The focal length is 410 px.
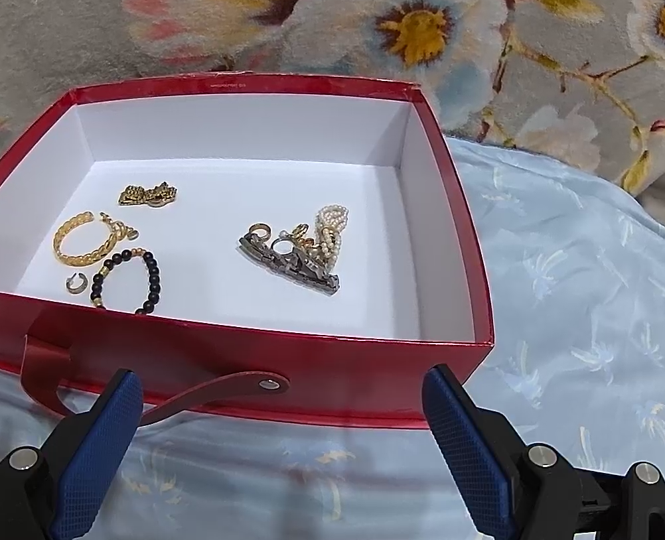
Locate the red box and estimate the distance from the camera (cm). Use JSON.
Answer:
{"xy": [214, 351], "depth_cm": 16.9}

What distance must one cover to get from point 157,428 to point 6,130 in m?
0.384

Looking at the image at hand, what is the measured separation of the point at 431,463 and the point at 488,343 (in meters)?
0.094

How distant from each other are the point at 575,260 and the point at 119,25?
47.1cm

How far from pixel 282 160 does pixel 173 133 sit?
0.356 feet

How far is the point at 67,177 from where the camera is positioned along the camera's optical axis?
327mm

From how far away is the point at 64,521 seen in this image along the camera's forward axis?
0.172 ft

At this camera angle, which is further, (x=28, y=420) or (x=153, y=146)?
(x=153, y=146)

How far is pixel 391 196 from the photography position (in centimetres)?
36.0

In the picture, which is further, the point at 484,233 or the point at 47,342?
the point at 484,233

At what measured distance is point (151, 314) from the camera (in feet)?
0.864

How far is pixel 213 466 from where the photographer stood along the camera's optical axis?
0.650 ft

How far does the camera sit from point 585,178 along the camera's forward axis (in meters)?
0.420

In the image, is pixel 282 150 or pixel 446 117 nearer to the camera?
pixel 282 150

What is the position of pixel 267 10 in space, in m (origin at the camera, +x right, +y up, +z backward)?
(-0.051, 0.225, -0.302)

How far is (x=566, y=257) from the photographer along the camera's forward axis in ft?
1.101

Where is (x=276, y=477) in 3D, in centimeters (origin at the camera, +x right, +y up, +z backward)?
(-2.7, -11.1, -19.8)

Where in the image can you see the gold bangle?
(81, 241)

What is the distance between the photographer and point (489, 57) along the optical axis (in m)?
0.349
